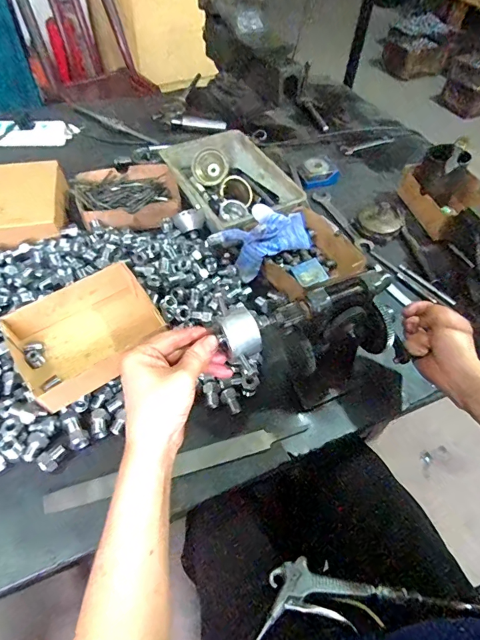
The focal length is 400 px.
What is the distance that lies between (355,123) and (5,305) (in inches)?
36.21

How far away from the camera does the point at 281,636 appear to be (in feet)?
1.529

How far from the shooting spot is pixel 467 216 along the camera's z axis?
610 mm

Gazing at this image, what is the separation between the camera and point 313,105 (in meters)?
0.998

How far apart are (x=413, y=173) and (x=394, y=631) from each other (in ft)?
2.367

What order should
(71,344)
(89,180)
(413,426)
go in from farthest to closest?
(413,426), (89,180), (71,344)

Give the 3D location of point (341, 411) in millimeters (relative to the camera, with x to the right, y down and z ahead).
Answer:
(128, 115, 502)

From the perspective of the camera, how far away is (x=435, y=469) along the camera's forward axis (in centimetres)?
107.5

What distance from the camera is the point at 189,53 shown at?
6.291 ft

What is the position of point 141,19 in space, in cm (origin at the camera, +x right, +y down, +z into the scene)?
(-43.4, -133.0, 174.8)

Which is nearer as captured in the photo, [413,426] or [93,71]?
[413,426]

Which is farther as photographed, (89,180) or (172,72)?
(172,72)

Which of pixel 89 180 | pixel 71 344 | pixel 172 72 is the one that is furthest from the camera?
pixel 172 72

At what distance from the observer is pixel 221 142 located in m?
0.817

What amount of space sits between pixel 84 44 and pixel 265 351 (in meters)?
1.788

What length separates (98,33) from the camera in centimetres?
189.3

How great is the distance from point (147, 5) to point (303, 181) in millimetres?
1525

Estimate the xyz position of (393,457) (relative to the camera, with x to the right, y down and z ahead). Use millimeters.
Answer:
(421, 377, 1090)

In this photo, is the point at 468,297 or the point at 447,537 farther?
the point at 447,537

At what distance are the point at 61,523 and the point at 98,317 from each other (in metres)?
0.237

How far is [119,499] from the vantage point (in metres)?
0.293

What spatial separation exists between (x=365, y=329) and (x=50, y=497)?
39.6 cm

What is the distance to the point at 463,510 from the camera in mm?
1017
